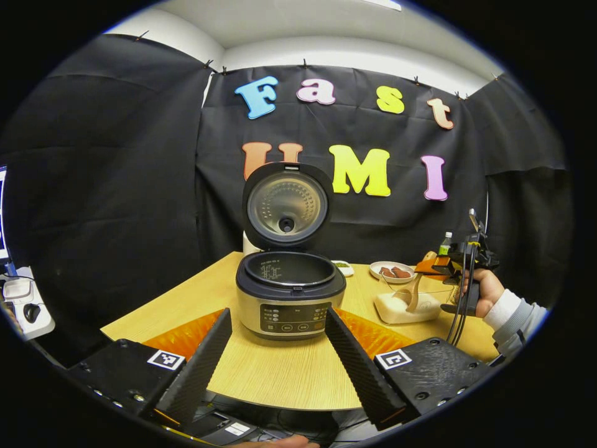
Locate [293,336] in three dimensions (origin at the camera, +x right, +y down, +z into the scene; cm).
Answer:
(-0.7, 23.9, 31.3)

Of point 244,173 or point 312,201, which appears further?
point 244,173

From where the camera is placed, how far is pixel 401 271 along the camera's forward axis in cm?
72.2

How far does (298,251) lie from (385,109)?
1075mm

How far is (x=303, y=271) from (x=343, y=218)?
584 mm

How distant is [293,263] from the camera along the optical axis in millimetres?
483

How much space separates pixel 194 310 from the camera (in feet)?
1.259

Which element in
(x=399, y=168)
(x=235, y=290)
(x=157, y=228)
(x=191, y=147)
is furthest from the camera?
(x=399, y=168)

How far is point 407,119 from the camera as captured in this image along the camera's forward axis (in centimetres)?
89.7

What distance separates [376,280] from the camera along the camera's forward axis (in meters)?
0.675

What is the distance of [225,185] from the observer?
0.936m

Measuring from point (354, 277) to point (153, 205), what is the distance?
3.070ft

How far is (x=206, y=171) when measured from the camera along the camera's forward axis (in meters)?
0.920

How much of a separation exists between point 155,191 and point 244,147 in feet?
1.704

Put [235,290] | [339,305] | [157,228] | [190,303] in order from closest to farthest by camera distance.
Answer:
1. [339,305]
2. [190,303]
3. [235,290]
4. [157,228]

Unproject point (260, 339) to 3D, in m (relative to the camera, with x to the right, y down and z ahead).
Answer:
(-0.072, 0.261, 0.325)

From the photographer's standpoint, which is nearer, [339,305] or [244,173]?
[339,305]

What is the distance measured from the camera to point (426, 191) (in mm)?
920

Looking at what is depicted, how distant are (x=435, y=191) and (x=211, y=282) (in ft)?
3.891

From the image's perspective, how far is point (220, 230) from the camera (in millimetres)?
984

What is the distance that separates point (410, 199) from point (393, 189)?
4.52 inches

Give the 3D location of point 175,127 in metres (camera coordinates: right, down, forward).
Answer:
(-0.617, -0.564, 0.745)

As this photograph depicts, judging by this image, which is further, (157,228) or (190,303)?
(157,228)
